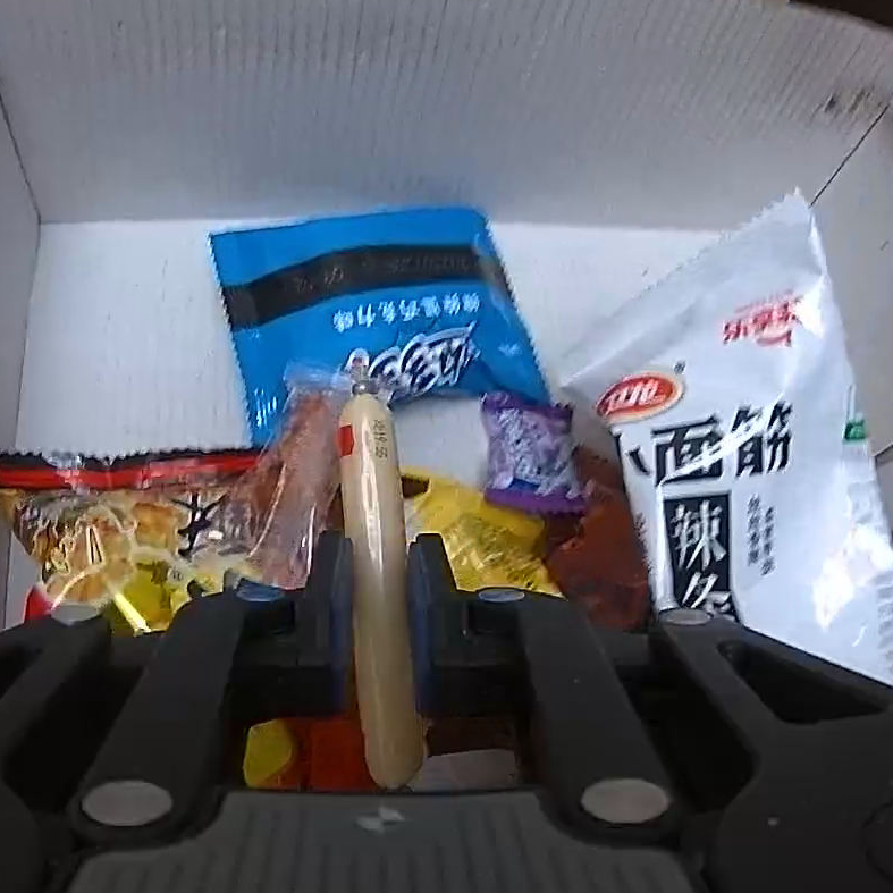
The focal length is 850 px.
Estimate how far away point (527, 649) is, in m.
0.09
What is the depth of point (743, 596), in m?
0.16
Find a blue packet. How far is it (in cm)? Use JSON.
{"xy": [402, 293], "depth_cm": 23.8}
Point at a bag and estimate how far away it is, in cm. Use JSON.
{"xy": [717, 379], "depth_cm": 17.6}
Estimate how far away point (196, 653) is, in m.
0.08
